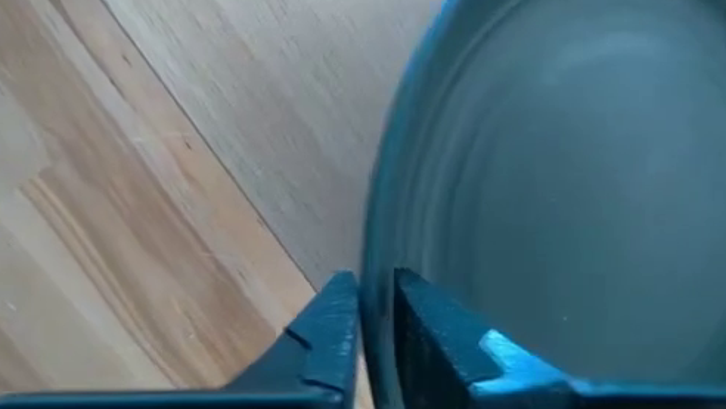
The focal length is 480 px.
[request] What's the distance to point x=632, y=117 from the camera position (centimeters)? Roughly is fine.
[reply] around 16 centimeters
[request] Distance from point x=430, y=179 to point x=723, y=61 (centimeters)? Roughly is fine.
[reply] around 11 centimeters
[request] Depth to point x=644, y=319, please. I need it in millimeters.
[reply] around 163 millimeters
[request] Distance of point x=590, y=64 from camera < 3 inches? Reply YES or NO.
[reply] NO
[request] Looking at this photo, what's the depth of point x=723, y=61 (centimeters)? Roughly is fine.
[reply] around 16 centimeters
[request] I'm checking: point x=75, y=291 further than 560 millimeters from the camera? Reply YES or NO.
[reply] NO
